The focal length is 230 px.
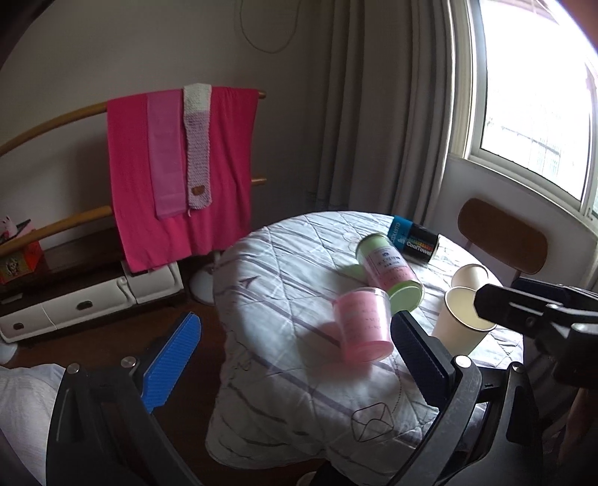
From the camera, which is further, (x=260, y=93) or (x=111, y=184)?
(x=260, y=93)

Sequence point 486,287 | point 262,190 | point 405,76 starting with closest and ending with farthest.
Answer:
point 486,287 → point 405,76 → point 262,190

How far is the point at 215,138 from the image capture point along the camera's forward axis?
0.900m

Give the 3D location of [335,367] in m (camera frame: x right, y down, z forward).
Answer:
(0.044, 0.127, 0.216)

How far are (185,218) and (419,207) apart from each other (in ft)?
3.459

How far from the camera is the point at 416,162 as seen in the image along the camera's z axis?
2.790 feet

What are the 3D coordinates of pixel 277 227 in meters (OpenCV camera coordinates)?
(-0.035, -0.041, 0.489)

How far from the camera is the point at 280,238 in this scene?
44.7 cm

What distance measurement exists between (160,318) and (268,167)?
1097 millimetres

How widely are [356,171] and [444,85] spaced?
2.172 ft

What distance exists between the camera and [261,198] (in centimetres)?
145.3

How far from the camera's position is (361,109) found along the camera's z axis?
995 millimetres

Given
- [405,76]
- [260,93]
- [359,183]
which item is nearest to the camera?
[405,76]

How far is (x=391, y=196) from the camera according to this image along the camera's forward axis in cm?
102.3

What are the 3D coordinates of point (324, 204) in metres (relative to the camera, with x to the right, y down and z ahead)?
(0.192, -0.263, 1.414)

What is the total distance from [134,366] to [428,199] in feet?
3.510

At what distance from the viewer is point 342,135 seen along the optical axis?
1125mm

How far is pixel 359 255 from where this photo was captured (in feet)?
1.176

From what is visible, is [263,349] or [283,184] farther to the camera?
[283,184]

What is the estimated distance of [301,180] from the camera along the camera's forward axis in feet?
5.153

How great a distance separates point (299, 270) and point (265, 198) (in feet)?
3.857

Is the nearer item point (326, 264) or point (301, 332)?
point (301, 332)

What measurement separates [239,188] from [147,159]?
45.9cm
